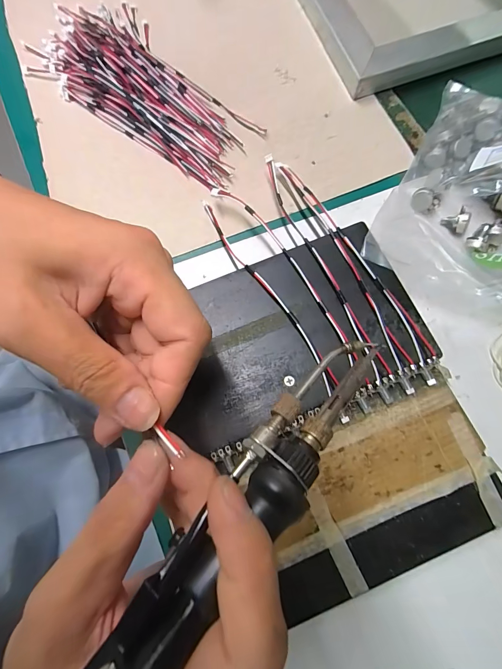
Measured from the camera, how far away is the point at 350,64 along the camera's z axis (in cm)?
30.3

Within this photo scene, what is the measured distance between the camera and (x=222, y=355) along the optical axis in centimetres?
22.3

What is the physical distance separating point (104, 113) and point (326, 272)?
0.276 metres

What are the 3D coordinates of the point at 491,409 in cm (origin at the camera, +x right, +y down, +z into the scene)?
(17.6, 5.4, 23.4)

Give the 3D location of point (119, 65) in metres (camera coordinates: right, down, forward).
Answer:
(-0.129, -0.265, 0.316)

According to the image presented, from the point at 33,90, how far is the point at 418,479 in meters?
0.503

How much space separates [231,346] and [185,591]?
145 mm

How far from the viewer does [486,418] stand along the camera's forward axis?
23.3cm

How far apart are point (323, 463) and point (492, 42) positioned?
0.411 metres

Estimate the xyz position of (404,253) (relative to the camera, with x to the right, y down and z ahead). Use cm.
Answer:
(12.2, -6.4, 25.5)

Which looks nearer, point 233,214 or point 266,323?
point 266,323

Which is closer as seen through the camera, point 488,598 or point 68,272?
point 68,272

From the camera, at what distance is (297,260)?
0.787ft

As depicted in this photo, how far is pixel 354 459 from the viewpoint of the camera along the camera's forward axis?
0.714 ft

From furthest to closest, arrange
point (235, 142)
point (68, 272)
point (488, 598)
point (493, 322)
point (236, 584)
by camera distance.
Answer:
point (235, 142) > point (493, 322) > point (488, 598) > point (68, 272) > point (236, 584)

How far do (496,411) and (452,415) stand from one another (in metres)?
0.041

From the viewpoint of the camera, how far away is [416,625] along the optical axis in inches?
8.07

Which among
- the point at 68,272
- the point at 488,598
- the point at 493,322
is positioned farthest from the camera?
the point at 493,322

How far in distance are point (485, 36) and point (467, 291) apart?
0.825ft

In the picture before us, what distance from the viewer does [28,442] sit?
0.795ft

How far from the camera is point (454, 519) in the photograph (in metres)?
0.207

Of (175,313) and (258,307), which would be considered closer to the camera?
(175,313)

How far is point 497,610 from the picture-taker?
0.664 feet
